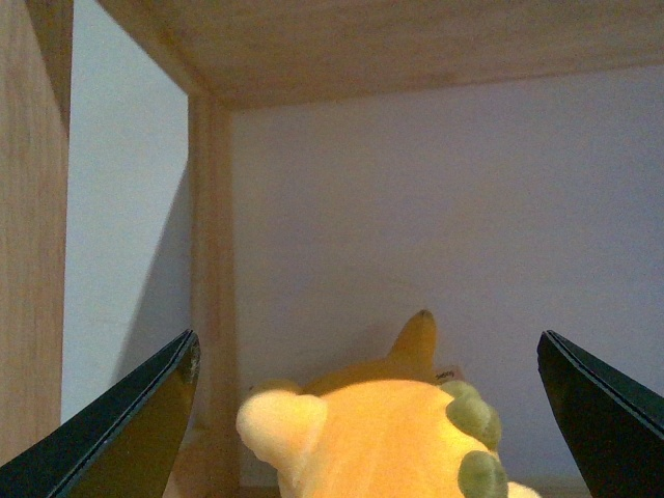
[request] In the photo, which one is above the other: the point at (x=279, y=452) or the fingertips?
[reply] the fingertips
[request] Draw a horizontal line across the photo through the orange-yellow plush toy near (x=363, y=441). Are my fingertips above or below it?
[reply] above
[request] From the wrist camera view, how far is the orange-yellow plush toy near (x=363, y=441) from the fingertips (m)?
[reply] 0.122
